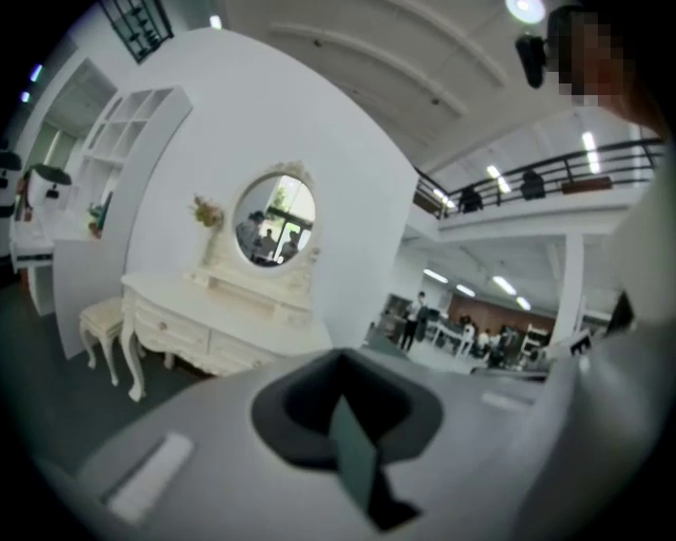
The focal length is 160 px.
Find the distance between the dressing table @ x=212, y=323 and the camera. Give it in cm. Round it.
Approx. 48 centimeters
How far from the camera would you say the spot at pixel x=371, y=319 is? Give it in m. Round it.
Approx. 1.07 meters
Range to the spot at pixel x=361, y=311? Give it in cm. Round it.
Approx. 104 centimeters
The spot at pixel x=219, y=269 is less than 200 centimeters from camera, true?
Yes
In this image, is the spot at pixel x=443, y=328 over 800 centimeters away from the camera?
No
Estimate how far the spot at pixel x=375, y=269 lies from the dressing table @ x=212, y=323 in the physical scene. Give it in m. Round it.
Approx. 0.93 meters
